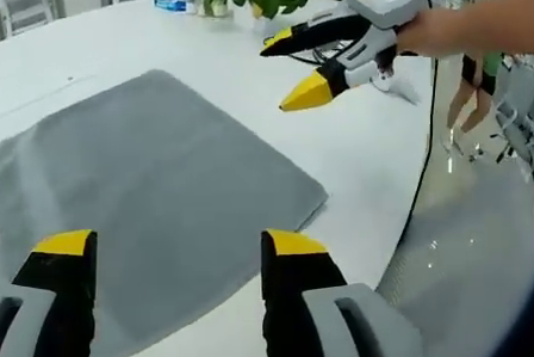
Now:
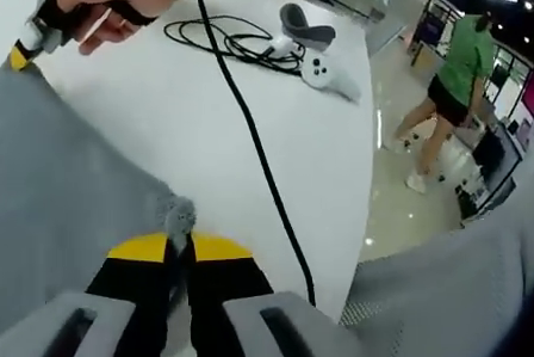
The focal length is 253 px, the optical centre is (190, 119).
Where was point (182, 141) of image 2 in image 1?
[288, 121]
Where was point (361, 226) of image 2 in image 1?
[413, 190]
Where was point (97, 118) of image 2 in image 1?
[226, 103]
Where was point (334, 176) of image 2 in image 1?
[394, 153]
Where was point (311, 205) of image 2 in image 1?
[376, 170]
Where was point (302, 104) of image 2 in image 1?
[372, 102]
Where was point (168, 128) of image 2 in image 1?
[278, 112]
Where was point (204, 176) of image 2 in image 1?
[304, 143]
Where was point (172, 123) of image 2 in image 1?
[280, 109]
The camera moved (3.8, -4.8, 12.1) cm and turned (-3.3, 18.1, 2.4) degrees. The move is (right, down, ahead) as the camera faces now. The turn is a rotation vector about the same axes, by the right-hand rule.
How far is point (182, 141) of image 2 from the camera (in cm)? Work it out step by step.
In image 1: (288, 121)
Lens distortion: too large to triangulate
Depth ≈ 28.3 cm
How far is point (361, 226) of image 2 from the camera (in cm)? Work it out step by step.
In image 1: (413, 190)
Lens distortion: too large to triangulate
Depth ≈ 22.2 cm
